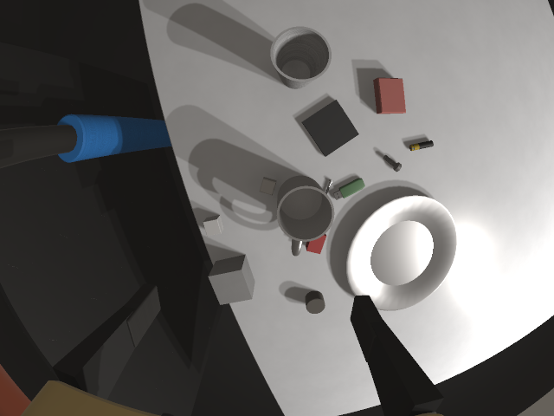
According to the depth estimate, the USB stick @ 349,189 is 40.8 cm from the camera.
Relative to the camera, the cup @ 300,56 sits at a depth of 34.4 cm.
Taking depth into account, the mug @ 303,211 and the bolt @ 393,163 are 16.4 cm apart.
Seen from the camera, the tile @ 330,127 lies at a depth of 38.3 cm.
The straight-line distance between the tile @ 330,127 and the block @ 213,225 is 23.3 cm.
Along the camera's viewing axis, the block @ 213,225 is 40.8 cm out.
